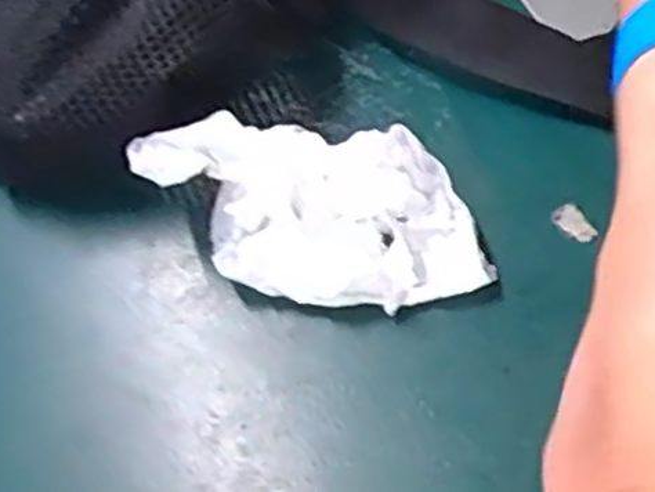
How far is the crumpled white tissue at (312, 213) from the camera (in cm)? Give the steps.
Opposite edges: (131, 172), (460, 197)
Real size ≈ 10.1 cm
Apparent size = √((460 - 131)² + (197 - 172)²) = 330 px
Focal length ≈ 930 px
Distance = focal length · real size / apparent size = 930 · 10.1 / 330 = 28.5 cm
